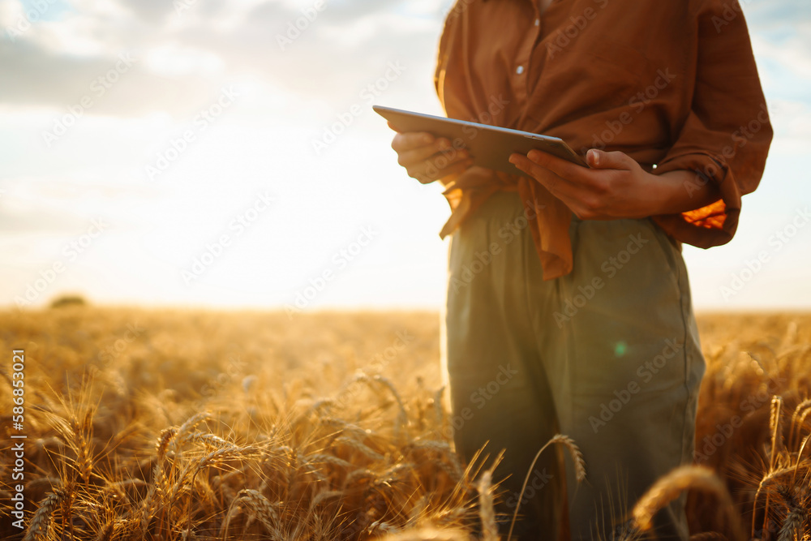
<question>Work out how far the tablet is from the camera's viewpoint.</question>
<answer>49 centimeters</answer>
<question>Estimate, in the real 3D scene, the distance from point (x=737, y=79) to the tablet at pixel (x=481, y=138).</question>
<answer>28 centimeters</answer>
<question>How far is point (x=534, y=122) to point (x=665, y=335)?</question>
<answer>27 centimeters</answer>
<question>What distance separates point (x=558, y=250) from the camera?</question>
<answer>52 centimeters</answer>
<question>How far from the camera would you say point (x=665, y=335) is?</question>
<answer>52 centimeters</answer>
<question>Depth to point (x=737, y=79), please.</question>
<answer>53 centimeters</answer>
